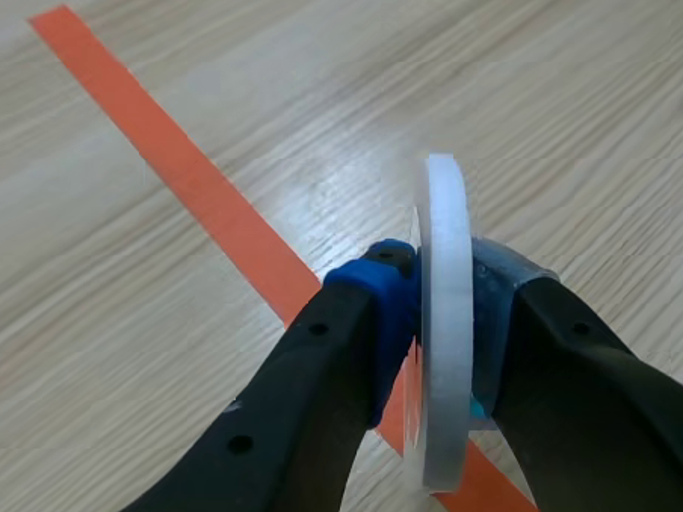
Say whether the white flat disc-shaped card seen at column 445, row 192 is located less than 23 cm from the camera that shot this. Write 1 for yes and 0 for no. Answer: 1
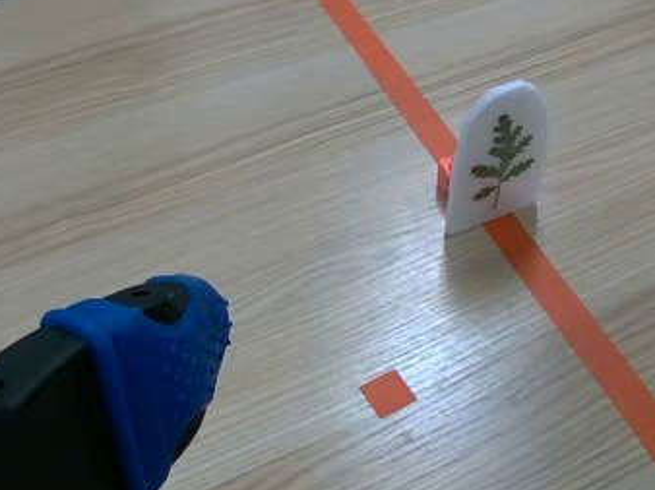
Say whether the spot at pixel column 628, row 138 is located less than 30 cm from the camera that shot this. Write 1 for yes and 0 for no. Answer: 0
